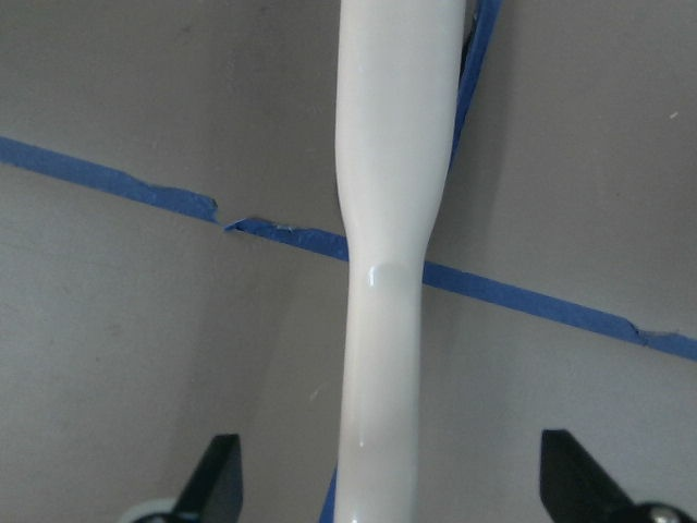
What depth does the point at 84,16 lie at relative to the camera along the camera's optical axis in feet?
0.642

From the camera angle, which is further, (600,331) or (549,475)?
(600,331)

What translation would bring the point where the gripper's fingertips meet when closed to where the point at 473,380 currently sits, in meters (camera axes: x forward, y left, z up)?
(0.061, -0.042, 0.006)

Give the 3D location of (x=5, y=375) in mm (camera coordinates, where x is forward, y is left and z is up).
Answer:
(209, 143, -47)

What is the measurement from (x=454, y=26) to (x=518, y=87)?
6.8 centimetres

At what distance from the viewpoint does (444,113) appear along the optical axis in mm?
153

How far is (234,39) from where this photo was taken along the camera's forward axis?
0.200 metres

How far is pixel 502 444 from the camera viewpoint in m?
0.225

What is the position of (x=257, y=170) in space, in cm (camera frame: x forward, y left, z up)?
(20.6, 3.8, 3.8)

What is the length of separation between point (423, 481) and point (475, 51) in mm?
184

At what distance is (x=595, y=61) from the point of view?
0.209 meters

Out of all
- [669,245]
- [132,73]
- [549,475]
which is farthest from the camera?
[669,245]

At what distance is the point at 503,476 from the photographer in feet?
0.745

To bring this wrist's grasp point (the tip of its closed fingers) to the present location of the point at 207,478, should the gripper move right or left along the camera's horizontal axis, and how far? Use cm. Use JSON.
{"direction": "left", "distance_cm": 4.6}

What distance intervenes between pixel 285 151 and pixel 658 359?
187 mm

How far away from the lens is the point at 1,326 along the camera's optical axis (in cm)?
20.7

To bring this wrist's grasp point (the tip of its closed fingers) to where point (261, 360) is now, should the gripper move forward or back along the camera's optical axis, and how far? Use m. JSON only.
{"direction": "forward", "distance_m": 0.054}

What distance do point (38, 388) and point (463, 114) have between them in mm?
210

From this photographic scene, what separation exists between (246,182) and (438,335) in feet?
0.338

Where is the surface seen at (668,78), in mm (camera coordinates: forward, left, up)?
(212, -134, 78)

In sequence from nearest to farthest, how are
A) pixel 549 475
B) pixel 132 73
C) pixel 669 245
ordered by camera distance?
pixel 549 475, pixel 132 73, pixel 669 245

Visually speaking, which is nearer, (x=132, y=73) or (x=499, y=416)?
(x=132, y=73)

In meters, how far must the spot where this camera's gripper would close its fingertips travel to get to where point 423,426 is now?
0.066

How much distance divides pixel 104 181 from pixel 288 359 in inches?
4.09

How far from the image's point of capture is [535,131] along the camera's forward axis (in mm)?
211

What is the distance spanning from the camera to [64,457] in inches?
8.43

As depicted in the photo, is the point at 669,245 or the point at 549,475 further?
the point at 669,245
